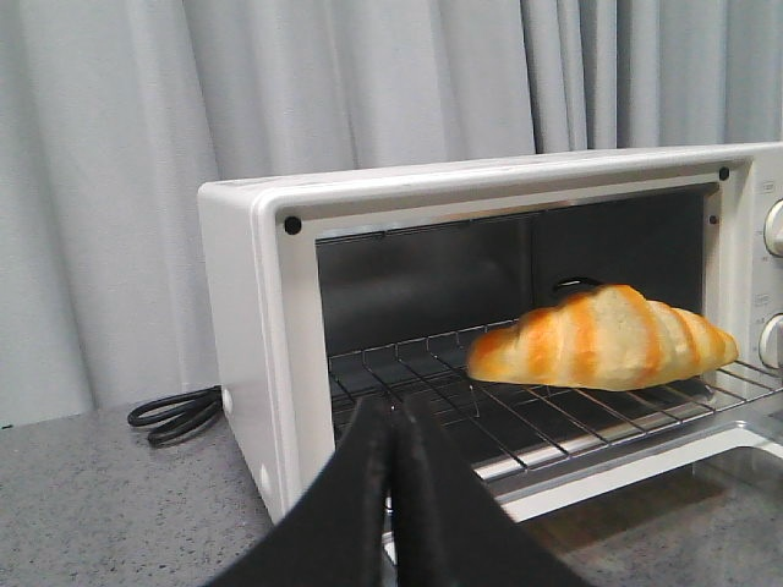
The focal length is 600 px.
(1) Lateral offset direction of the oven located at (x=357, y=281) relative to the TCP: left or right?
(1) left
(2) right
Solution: 1
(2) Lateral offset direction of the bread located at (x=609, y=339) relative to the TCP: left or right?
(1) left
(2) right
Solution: 2
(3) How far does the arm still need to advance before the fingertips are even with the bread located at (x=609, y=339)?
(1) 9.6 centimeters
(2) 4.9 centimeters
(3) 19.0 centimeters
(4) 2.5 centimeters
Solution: 3
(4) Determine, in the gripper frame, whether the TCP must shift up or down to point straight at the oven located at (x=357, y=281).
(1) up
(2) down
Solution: 2
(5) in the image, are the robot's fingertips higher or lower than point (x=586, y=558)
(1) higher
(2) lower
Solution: 1
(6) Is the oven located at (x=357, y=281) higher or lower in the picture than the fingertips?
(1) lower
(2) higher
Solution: 2
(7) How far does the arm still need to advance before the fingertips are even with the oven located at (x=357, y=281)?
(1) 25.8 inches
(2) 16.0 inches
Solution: 2
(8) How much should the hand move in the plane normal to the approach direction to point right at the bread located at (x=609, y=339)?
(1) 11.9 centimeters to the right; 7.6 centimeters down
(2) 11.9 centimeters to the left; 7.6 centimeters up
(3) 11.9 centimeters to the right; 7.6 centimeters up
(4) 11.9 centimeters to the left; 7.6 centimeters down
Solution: 1
